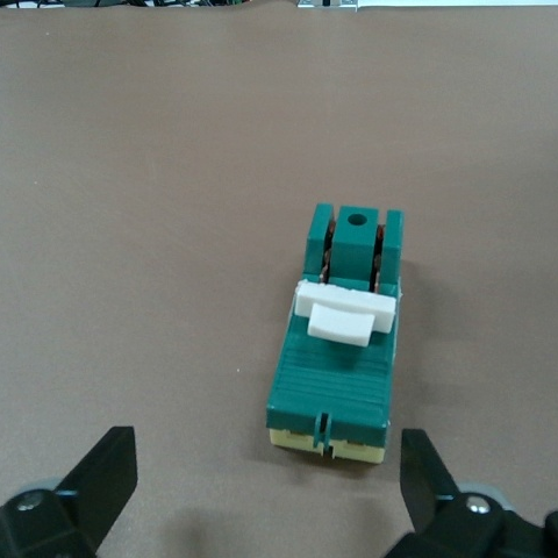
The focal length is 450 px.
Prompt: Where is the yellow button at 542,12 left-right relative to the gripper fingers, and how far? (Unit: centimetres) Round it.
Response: Not visible

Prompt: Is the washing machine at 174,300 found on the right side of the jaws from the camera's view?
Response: Not visible

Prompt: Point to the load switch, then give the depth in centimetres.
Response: 342,360, 17 cm

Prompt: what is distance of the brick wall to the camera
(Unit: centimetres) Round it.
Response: No brick wall in this image

